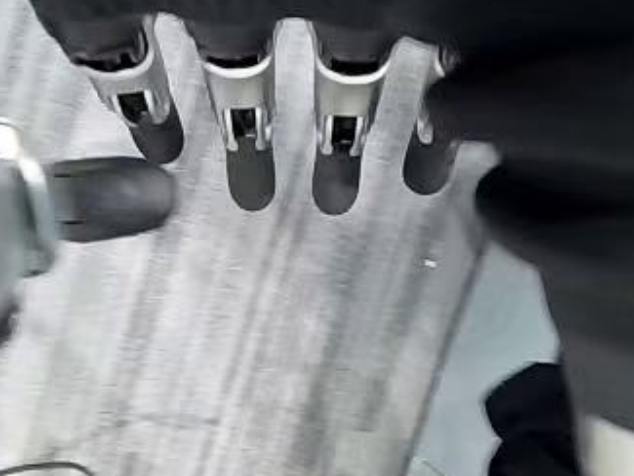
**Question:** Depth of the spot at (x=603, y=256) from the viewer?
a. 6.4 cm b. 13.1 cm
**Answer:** a.

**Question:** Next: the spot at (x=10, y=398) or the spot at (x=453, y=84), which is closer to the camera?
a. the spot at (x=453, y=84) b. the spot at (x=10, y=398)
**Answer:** a.

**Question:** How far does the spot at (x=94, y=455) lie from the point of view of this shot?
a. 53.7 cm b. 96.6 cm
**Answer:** a.

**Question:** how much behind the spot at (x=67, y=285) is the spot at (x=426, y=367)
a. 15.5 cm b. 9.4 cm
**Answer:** b.

